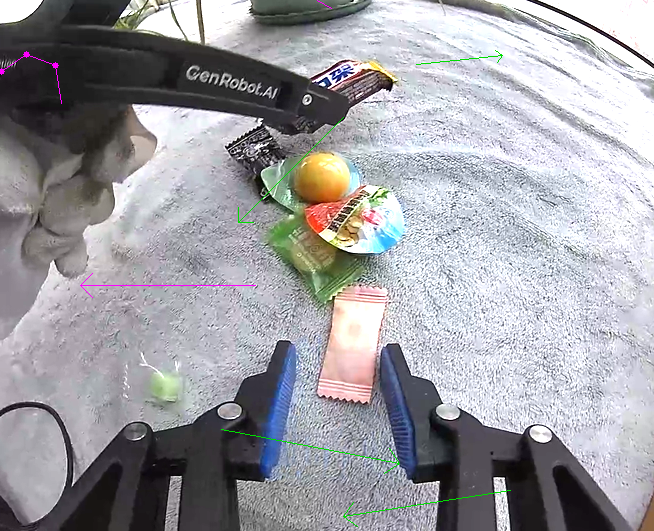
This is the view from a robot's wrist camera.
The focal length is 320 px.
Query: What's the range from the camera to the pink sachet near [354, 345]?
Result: Approx. 12.8 centimeters.
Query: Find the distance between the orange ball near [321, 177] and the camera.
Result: Approx. 15.3 centimeters.
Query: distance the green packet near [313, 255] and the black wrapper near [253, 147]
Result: Approx. 8.3 centimeters.
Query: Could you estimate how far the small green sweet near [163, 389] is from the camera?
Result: Approx. 12.4 centimeters.
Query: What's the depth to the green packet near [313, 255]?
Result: Approx. 14.5 centimeters.
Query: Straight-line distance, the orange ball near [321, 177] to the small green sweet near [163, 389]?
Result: Approx. 12.7 centimeters.
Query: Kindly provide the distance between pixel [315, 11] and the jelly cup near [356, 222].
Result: Approx. 27.6 centimeters.
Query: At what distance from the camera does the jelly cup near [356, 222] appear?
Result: Approx. 13.3 centimeters.
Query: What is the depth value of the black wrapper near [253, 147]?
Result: Approx. 17.7 centimeters.
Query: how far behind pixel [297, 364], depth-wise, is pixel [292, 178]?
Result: Approx. 3.6 centimeters.
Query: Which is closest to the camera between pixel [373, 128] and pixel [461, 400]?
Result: Pixel [461, 400].
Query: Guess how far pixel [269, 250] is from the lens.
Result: Approx. 15.6 centimeters.
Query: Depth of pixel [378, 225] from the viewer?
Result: Approx. 13.2 centimeters.
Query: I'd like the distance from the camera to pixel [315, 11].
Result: Approx. 25.3 centimeters.
